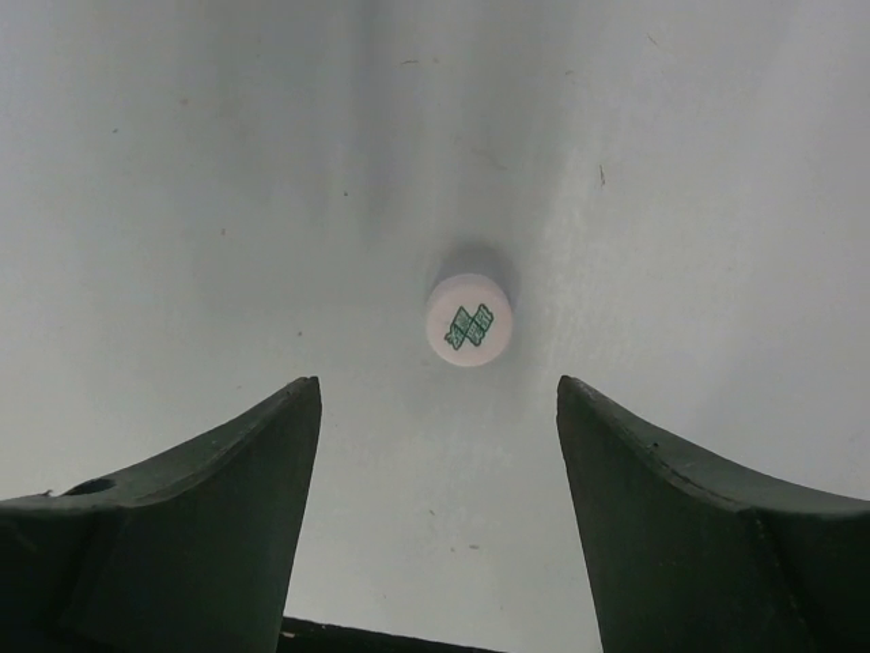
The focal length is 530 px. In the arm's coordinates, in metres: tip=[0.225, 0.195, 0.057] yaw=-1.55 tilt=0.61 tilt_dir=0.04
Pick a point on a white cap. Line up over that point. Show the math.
White cap: pixel (469, 316)
Where the gripper would land: (439, 353)
Offset right in the image ~ 0.010 m
Offset up in the image ~ 0.013 m
Image right, in the arm's axes = (cos(yaw), sin(yaw)) = (cos(-1.55), sin(-1.55)) = (0.021, -1.000)
Image up, in the arm's axes = (-sin(yaw), cos(yaw)) = (1.000, 0.021)
Move = offset right * image right + offset up * image up = 0.010 * (0.021, -1.000) + 0.013 * (1.000, 0.021) = (0.013, -0.010) m
Goal = tip + move = (0.225, 0.195) + (0.013, -0.010) = (0.238, 0.185) m
Length of the move = sqrt(0.013**2 + (-0.010)**2) = 0.016 m
Lined up already (within 0.02 m)? 0.016 < 0.02, so yes
